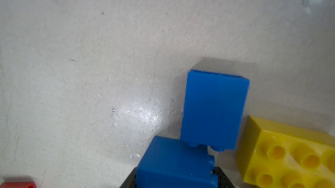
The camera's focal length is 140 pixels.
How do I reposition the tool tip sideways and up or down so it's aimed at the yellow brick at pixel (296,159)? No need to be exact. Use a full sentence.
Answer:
The horizontal and vertical correction to target the yellow brick at pixel (296,159) is 0.06 m to the right and 0.03 m up.
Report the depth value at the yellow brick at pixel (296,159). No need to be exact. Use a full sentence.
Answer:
The yellow brick at pixel (296,159) lies at roughly 0.07 m from the camera.
